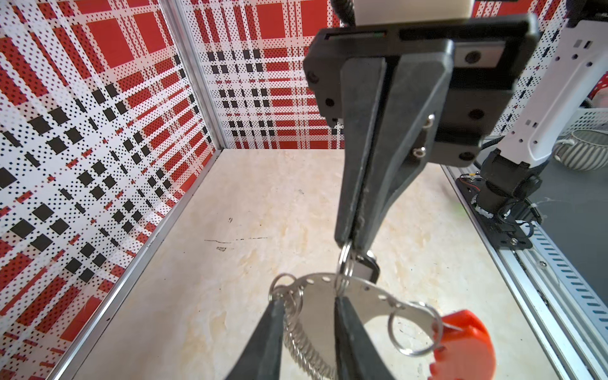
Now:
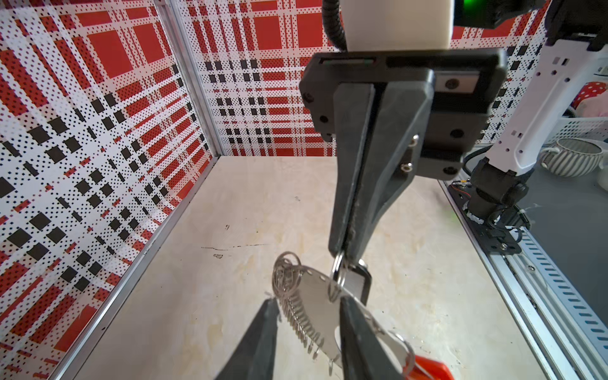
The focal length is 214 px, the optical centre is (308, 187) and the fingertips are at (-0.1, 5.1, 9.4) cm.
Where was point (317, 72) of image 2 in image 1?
[322, 49]
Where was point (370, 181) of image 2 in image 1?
[381, 165]
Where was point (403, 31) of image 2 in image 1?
[418, 2]
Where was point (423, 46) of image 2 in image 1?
[441, 15]
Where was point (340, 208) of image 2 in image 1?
[348, 195]
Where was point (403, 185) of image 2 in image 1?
[415, 172]
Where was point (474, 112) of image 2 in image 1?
[497, 89]
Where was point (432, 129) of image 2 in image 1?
[448, 110]
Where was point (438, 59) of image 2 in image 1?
[458, 28]
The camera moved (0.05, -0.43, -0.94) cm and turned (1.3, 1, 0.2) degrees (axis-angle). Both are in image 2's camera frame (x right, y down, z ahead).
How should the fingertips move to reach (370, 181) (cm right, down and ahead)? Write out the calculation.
Same point in image 1: (381, 165)
Lens distortion: small
Without the rotation = (381, 165) rotated by (-1.3, -1, -0.2) degrees = (377, 170)
Parallax in y = 170 - 181 = -11 px
Pixels from centre = 170 - 187 = -17 px
Depth = (focal length * move down - pixels from centre * move ahead) / parallax = (214 * (-0.43) - (-17) * (-0.94)) / (-11) = (-92.02 - 15.98) / (-11) = -108 / (-11) = 9.8 cm
Right of the camera = (x - centre x) * depth / focal length = (370 - 308) * 9.8 / 214 = 2.8 cm
Down from the camera = (y - centre y) * depth / focal length = (181 - 187) * 9.8 / 214 = -0.3 cm
From the fingertips = (right, down, depth) - fingertips = (2.8, -0.3, 9.8) - (-0.1, 5.1, 9.4) = (2.9, -5.4, 0.4) cm
Is that point where the fingertips would close? no
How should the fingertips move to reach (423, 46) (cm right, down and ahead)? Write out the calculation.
Same point in image 1: (441, 15)
Lens distortion: small
Without the rotation = (441, 15) rotated by (-1.3, -1, -0.2) degrees = (433, 24)
Parallax in y = 24 - 46 = -22 px
Pixels from centre = 24 - 187 = -163 px
Depth = (focal length * move down - pixels from centre * move ahead) / parallax = (214 * (-0.43) - (-163) * (-0.94)) / (-22) = (-92.02 - 153.22) / (-22) = -245.24 / (-22) = 11.1 cm
Right of the camera: about 6.0 cm
Down from the camera: about -6.9 cm
From the fingertips = (right, down, depth) - fingertips = (6.0, -6.9, 11.1) - (-0.1, 5.1, 9.4) = (6.1, -12.0, 1.7) cm
Is that point where the fingertips would close? no
